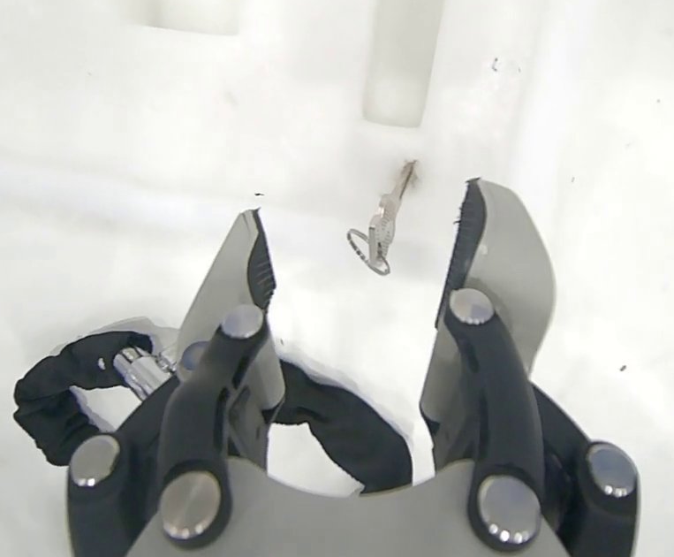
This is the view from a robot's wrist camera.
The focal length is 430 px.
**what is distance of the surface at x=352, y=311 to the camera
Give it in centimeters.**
22.9 cm

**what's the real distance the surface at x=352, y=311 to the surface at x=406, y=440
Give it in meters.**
0.087 m

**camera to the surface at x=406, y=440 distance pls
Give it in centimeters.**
25.7 cm

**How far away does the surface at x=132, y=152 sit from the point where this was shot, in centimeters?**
17.6 cm

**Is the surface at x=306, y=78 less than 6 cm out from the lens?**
no

